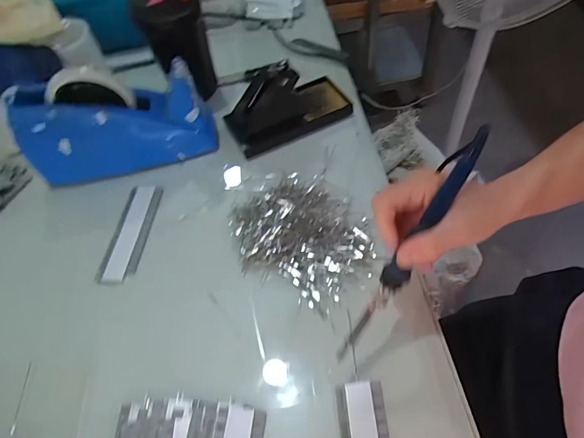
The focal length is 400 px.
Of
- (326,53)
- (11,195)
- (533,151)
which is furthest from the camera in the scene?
(533,151)

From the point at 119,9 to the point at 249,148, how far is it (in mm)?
320

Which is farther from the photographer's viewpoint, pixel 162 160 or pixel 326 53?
pixel 326 53

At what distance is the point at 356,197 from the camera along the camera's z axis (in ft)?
1.51

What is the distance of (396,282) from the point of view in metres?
0.31

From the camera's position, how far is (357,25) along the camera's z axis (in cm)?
143.1

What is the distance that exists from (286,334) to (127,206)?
24.6 cm

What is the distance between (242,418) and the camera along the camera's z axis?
33.3 cm

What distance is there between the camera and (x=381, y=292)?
31.6 cm

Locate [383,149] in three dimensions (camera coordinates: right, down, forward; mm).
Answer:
(232, -175, 999)

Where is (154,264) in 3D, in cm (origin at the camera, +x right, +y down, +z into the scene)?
(-14.4, 4.8, 43.4)

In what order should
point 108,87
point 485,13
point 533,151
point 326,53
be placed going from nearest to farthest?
point 108,87 → point 326,53 → point 485,13 → point 533,151

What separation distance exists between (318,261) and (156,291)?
0.17 m

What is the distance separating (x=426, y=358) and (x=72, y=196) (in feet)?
1.45

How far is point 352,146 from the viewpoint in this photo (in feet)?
1.71

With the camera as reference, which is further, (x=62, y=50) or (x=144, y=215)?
(x=62, y=50)

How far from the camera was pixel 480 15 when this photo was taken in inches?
30.58

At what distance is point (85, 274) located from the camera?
17.20 inches

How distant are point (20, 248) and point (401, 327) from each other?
0.42 meters

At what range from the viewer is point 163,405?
0.35m

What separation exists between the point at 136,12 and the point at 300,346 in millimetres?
411

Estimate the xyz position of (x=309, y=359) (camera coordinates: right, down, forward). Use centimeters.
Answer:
(1.7, 12.8, 36.7)

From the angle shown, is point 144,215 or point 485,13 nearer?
point 144,215
